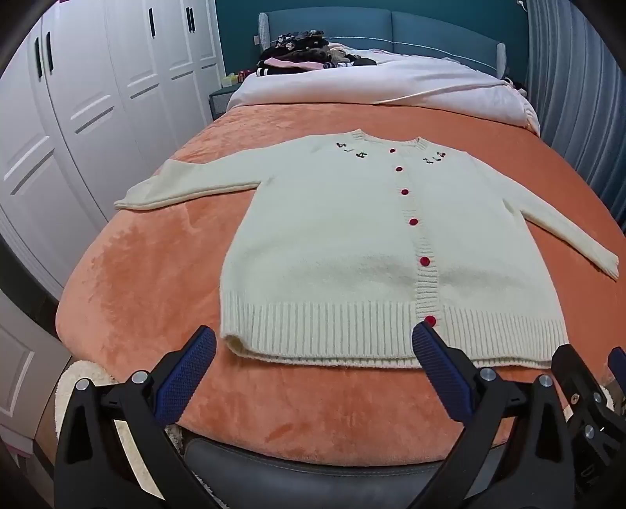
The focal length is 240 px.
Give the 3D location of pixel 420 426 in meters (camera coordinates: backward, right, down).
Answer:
(-0.164, 0.101, 0.158)

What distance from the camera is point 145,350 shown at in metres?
0.219

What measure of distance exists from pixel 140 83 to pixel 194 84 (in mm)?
558

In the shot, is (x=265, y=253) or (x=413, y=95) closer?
(x=265, y=253)

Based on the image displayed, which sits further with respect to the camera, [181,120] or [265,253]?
[181,120]

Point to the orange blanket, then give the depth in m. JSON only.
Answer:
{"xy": [148, 274], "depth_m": 0.296}

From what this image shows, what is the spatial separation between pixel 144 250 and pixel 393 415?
1.367ft

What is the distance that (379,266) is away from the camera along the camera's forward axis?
29.0 cm

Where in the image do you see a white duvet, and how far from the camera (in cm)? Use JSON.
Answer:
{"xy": [391, 82], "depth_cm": 77.3}

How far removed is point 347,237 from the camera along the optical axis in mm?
325

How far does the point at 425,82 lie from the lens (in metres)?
0.779

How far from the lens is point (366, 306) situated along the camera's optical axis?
10.03 inches

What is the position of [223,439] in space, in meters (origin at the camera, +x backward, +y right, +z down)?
(-0.170, -0.085, 0.175)

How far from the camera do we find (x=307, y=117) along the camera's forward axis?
0.702 metres

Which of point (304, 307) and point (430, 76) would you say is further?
point (430, 76)

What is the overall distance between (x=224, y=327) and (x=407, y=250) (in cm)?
24.4

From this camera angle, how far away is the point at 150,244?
1.107 feet

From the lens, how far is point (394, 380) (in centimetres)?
19.9

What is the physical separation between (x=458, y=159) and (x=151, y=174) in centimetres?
149.8

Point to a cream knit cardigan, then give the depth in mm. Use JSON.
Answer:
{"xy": [336, 242], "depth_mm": 320}
